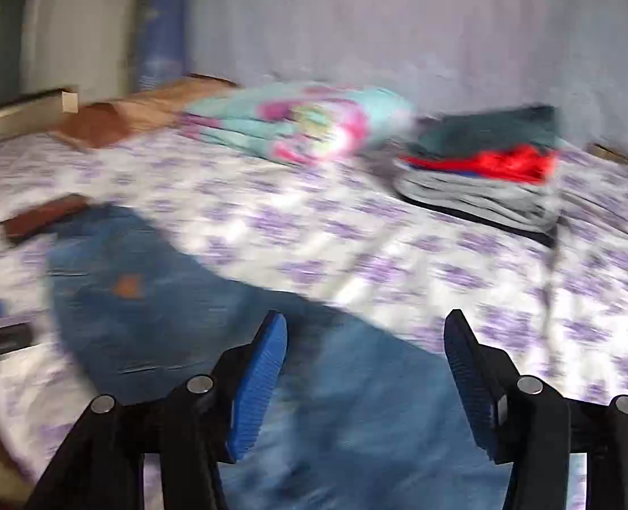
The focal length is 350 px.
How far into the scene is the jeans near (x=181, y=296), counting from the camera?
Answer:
10.0 inches
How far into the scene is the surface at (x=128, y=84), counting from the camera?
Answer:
58.5 inches
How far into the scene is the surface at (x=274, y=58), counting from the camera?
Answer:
38.3 inches
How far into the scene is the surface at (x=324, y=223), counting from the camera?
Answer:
16.7 inches
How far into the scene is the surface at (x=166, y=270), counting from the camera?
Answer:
10.4 inches
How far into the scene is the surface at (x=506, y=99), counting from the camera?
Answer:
26.2 inches
